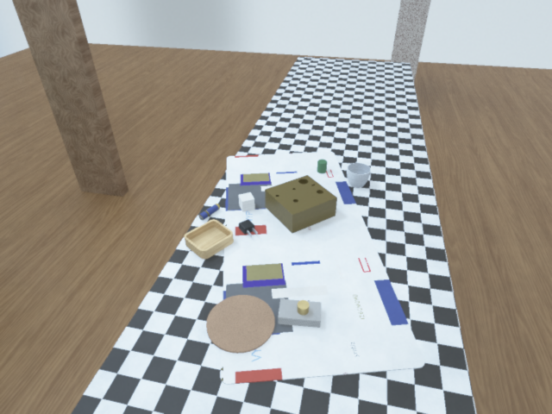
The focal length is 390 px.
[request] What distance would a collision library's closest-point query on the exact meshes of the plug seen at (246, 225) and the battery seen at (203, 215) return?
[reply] About 7.5 cm.
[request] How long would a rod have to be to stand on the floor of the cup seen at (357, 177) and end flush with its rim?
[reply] About 3.8 cm.
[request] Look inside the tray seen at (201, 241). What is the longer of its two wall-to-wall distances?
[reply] About 6.8 cm.
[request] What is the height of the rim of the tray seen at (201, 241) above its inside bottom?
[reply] About 1.6 cm.
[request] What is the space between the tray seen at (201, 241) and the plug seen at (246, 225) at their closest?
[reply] About 2.4 cm.
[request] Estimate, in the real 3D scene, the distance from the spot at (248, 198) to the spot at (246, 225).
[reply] About 7.7 cm.
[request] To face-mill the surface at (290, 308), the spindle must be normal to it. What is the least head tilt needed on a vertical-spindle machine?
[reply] About 0°.
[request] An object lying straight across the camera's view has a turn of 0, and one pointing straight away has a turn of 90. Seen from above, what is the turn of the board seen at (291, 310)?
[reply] About 6°.
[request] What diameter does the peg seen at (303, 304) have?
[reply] About 1.8 cm.
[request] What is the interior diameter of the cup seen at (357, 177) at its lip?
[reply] About 5.1 cm.
